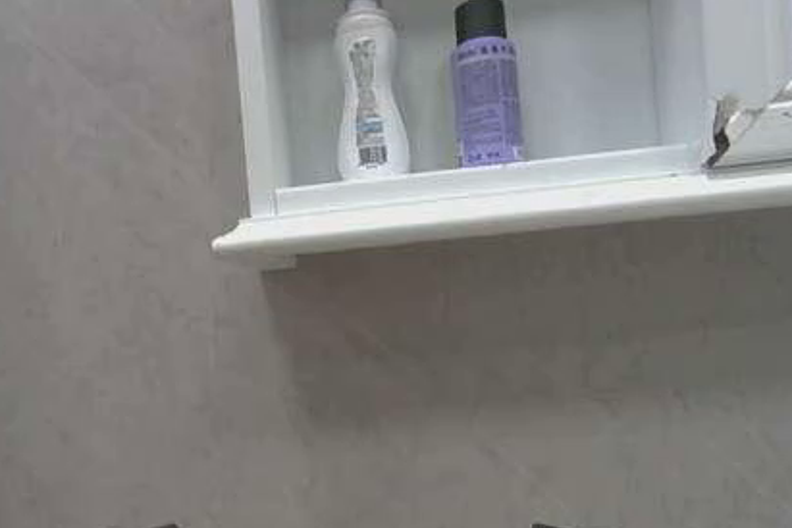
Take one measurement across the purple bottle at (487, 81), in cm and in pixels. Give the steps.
Actual span ≈ 4.2 cm
Edges: (453, 84), (516, 79)
Span in the image = √((516 - 453)² + (84 - 79)²) = 63 px
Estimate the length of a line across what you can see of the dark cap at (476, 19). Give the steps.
Actual span ≈ 3.2 cm
Edges: (455, 22), (503, 16)
Span in the image = √((503 - 455)² + (22 - 16)²) = 48 px
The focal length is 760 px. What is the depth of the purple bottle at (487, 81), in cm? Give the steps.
Depth = focal length · actual span / span in the image = 760 · 4.2 / 63 = 50.7 cm
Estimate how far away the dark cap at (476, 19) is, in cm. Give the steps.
Depth = focal length · actual span / span in the image = 760 · 3.2 / 48 = 50.7 cm
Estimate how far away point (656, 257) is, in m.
0.551
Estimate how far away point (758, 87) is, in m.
0.428
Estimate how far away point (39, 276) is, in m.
0.625
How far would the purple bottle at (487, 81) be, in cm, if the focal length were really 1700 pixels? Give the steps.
Depth = focal length · actual span / span in the image = 1700 · 4.2 / 63 = 113.3 cm
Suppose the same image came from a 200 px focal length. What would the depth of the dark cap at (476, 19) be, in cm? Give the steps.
Depth = focal length · actual span / span in the image = 200 · 3.2 / 48 = 13.3 cm
